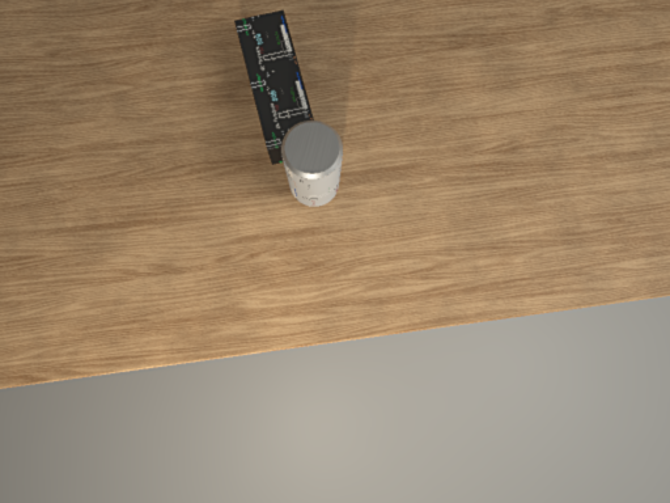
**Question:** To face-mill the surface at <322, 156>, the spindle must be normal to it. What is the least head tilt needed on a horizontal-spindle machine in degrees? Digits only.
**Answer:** 90

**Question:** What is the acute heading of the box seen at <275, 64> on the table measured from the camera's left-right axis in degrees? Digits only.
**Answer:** 75

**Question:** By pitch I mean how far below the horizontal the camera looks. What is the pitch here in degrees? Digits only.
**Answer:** 81

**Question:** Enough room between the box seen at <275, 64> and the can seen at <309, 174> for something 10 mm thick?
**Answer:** Nope

